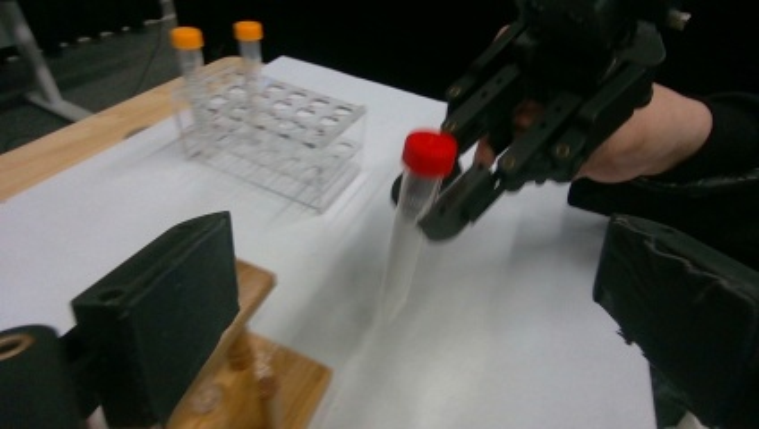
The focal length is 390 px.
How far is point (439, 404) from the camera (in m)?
0.234
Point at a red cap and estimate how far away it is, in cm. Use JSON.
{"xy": [430, 149], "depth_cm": 15.5}
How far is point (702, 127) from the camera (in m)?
0.244
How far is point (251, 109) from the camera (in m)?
0.332
